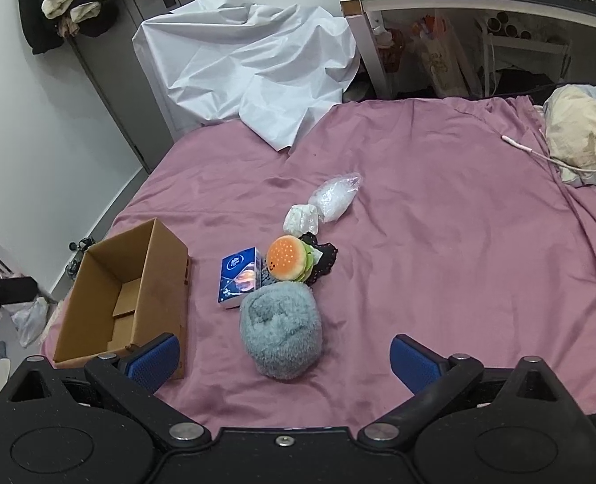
point 335,304 or point 364,137 nearer to camera
Point 335,304.

camera to point 145,36 longer than camera to point 129,302? (Y/N)
Y.

Is it more than 16 cm from the camera to point 453,338? (Y/N)
Y.

What's the distance from my viewpoint to point 175,98? (in cm) Round it.
81 cm.

Roughly how far is point 129,302 from point 364,137 in the actual scene? (in cm) Round it.
49 cm.

So how far away from us is point 395,421 in this picture? (in cm) Round it.
6 cm.

